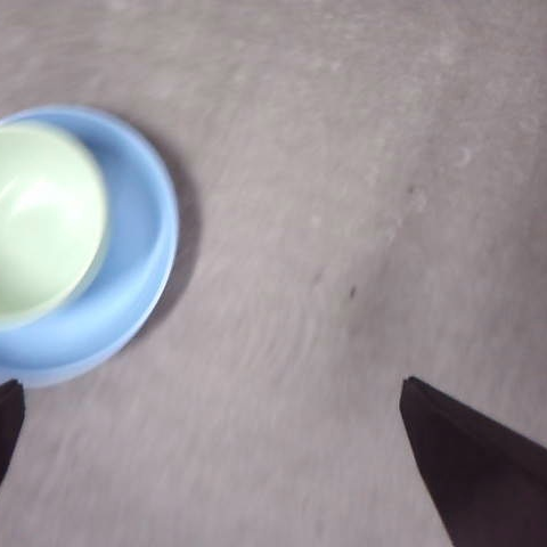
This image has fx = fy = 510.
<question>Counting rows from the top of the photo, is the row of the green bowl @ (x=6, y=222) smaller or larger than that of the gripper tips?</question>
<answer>The row number is smaller for the green bowl @ (x=6, y=222).</answer>
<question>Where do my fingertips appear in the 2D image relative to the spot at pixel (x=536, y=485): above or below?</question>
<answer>The fingertips appear above the spot at pixel (x=536, y=485) in the 2D image.</answer>
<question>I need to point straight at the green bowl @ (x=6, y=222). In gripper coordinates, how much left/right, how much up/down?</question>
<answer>It's 15.0 cm left and 3.0 cm down.</answer>
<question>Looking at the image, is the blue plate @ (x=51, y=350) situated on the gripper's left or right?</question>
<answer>Left.</answer>
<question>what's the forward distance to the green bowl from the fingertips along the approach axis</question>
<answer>The green bowl: 26.0 cm.</answer>
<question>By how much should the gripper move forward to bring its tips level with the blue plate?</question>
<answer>20.5 cm along the approach axis.</answer>
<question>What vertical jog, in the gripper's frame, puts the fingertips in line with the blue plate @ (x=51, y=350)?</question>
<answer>You'd move 10.6 cm down.</answer>
